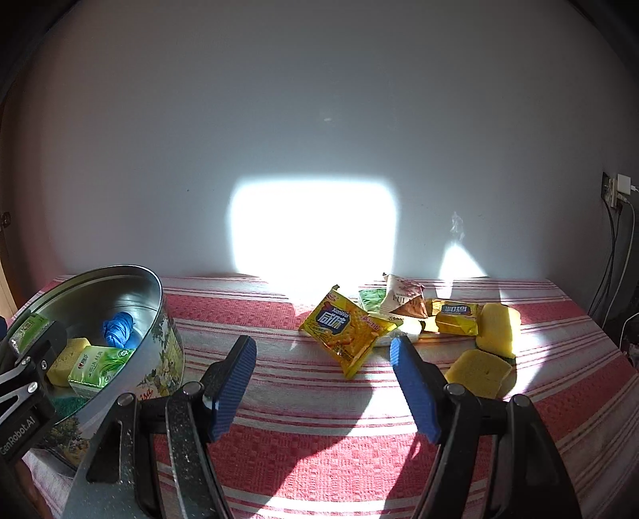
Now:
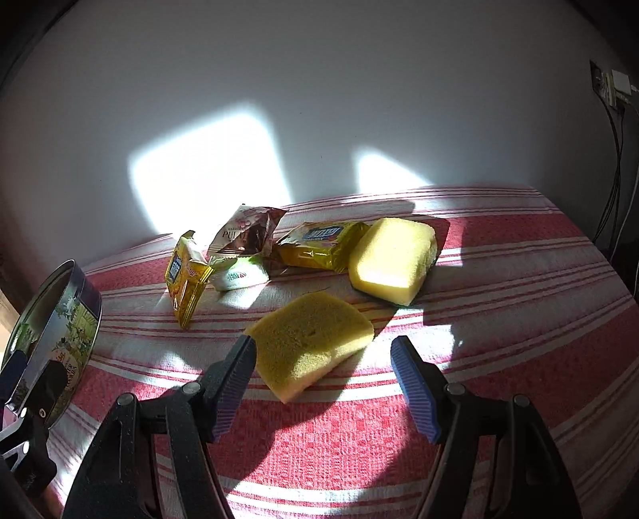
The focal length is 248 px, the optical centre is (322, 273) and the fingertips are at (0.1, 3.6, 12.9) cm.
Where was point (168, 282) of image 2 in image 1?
[318, 331]
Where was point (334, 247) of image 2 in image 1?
[475, 320]
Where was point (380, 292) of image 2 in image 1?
[498, 350]
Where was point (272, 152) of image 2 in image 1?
[390, 230]
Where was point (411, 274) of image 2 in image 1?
[516, 339]
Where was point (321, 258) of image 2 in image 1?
[466, 327]
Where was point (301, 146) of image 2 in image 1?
[411, 230]
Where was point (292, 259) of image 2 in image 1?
[441, 326]
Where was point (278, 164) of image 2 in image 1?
[394, 241]
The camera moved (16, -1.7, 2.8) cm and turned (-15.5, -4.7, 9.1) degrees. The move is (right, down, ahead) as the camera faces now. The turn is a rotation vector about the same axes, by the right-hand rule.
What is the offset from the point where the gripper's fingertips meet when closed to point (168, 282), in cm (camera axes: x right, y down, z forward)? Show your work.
Match in image 1: (318, 331)
Lens distortion: too large to triangulate
Depth: about 19.5 cm
Right of the camera: about -14.0 cm
Down from the camera: about 0.7 cm
From the fingertips = (right, down, depth) - fingertips = (-14.0, 0.7, 19.5) - (0.1, 3.6, 12.9) = (-14.1, -2.9, 6.6) cm
Between the fingers? no
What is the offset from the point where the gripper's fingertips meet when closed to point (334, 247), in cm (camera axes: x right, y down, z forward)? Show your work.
Match in image 1: (475, 320)
Lens distortion: too large to triangulate
Depth: about 17.3 cm
Right of the camera = (x - centre x) * depth / focal length = (334 - 322) * 17.3 / 248 = 0.8 cm
Down from the camera = (y - centre y) * depth / focal length = (247 - 273) * 17.3 / 248 = -1.8 cm
From the fingertips = (right, down, depth) - fingertips = (0.8, -1.8, 17.3) - (0.1, 3.6, 12.9) = (0.7, -5.4, 4.4) cm
Between the fingers? no
